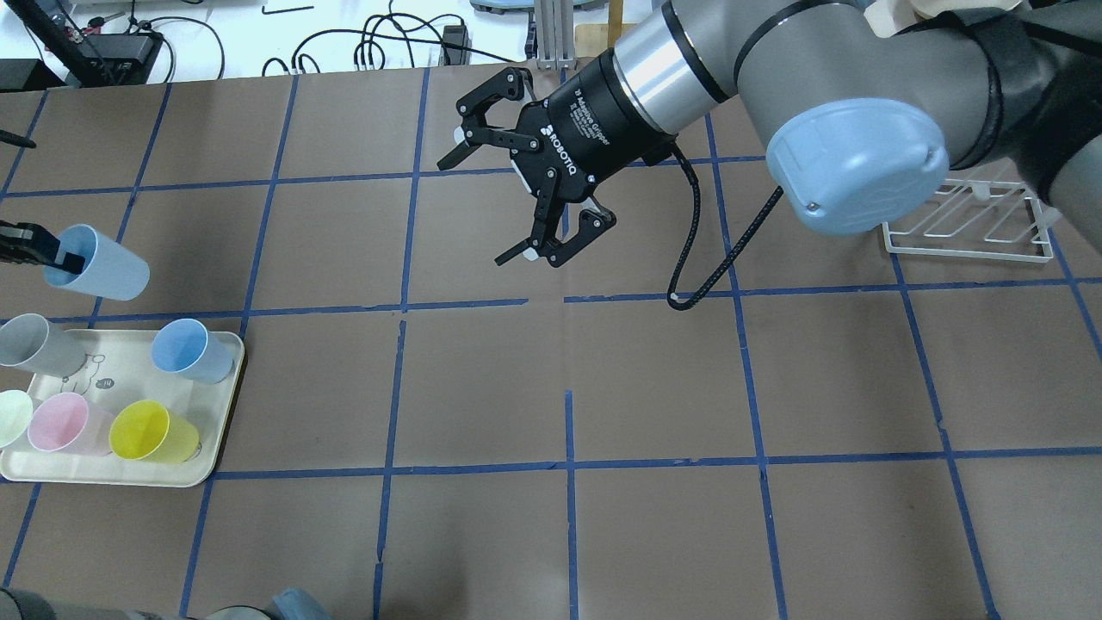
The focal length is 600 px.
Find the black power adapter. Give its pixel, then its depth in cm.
(455, 48), 118.5 cm
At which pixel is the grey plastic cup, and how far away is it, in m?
(27, 341), 0.851 m
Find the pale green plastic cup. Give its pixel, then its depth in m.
(16, 412), 0.801 m
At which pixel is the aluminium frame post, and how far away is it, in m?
(554, 19), 0.973 m
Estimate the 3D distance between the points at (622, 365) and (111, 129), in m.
1.006
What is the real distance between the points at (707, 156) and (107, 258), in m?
0.840
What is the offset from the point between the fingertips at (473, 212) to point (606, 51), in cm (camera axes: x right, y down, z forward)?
10.3, -9.2, -10.4
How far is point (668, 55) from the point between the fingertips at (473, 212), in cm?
20.8
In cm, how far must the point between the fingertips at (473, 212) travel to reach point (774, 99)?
26.7
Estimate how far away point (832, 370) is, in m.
0.821
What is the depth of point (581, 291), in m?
0.892
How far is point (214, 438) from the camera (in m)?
0.816
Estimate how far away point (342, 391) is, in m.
0.843
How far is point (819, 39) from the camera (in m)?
0.310
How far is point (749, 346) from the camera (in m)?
0.839
